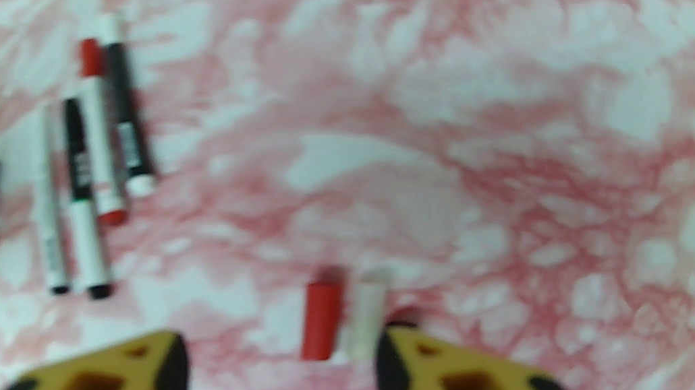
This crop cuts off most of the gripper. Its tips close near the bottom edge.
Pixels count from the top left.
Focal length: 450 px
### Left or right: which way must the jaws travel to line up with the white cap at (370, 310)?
The side of the gripper that the white cap at (370, 310) is on is the right.

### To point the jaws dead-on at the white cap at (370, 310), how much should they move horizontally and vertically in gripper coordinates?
The sideways and vertical offset from the gripper's axis to the white cap at (370, 310) is 37mm to the right and 72mm down.

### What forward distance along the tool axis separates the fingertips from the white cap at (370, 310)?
Counting only the direction the gripper points, the white cap at (370, 310) is ahead of the jaw tips by 74mm.

